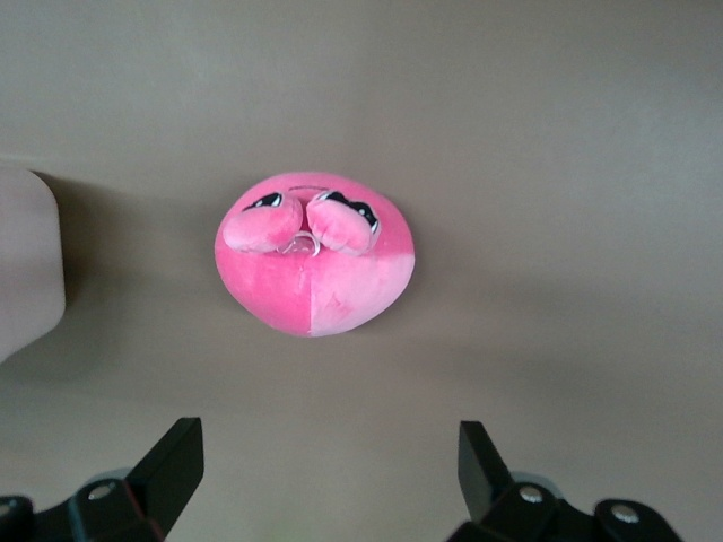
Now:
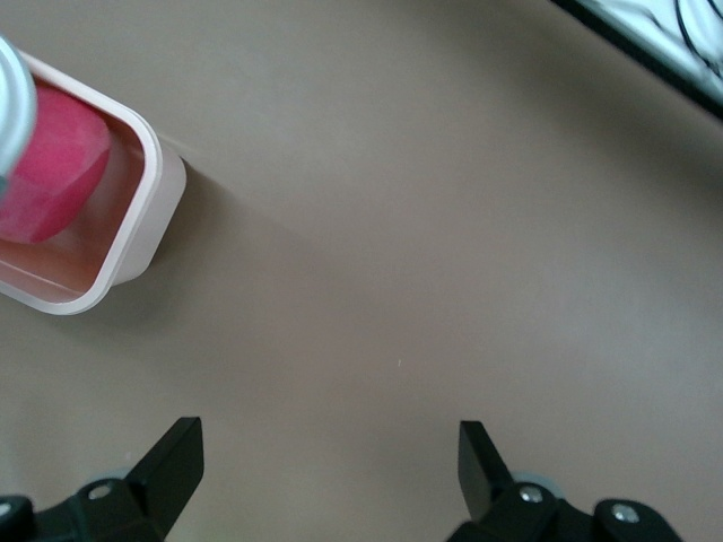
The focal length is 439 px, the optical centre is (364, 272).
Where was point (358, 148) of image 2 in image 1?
[221, 68]
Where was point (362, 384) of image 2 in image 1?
[348, 338]
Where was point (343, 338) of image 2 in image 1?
hidden
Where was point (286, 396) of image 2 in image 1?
[274, 381]
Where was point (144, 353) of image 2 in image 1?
[112, 393]
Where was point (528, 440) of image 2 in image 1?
[564, 328]
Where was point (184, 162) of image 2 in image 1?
[38, 173]
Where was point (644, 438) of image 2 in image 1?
[708, 273]
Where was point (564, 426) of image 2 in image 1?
[602, 296]
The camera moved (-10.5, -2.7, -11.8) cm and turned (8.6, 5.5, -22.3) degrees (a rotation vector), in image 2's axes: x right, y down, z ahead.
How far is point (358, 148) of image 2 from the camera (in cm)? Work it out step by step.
Same point in image 1: (221, 68)
Lens distortion: small
Corrected for the turn = (221, 68) rotated by (-8.6, -5.5, 22.3) degrees = (259, 93)
Parallax in x = 259 - 358 = -99 px
Pixels from centre = 259 - 364 = -105 px
Depth = (focal length * move right - pixels from centre * move ahead) / parallax = (439 * (-10.5) - (-105) * (-11.8)) / (-99) = (-4609.5 - 1239) / (-99) = -5848.5 / (-99) = 59.1 cm
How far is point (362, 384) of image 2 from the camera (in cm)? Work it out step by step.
Same point in image 1: (348, 338)
Lens distortion: small
Corrected for the turn = (348, 338) rotated by (-8.6, -5.5, 22.3) degrees = (267, 387)
Parallax in x = 267 - 362 = -95 px
Pixels from centre = 267 - 364 = -97 px
Depth = (focal length * move right - pixels from centre * move ahead) / parallax = (439 * (-10.5) - (-97) * (-11.8)) / (-95) = (-4609.5 - 1144.6) / (-95) = -5754.1 / (-95) = 60.6 cm
